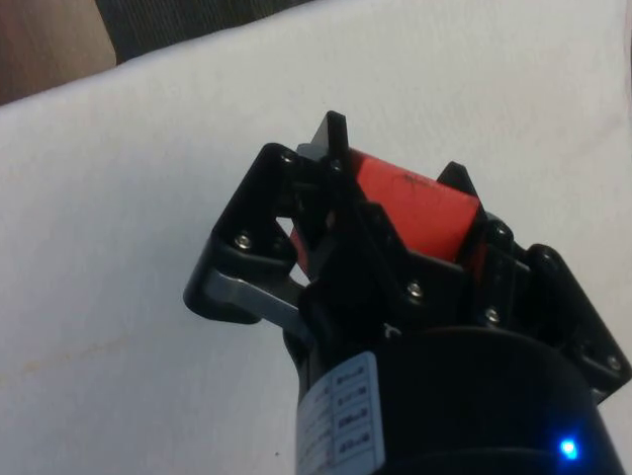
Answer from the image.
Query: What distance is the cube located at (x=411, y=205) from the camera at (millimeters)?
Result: It's roughly 201 millimeters from the lens.
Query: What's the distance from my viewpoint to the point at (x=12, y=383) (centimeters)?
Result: Roughly 40.4 centimeters.
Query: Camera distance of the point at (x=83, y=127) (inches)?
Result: 15.0 inches.
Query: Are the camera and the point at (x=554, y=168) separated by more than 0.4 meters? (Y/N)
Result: Y
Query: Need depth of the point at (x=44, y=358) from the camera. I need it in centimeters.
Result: 40.6 centimeters.
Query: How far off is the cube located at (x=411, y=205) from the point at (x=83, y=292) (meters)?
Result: roughly 0.277 meters
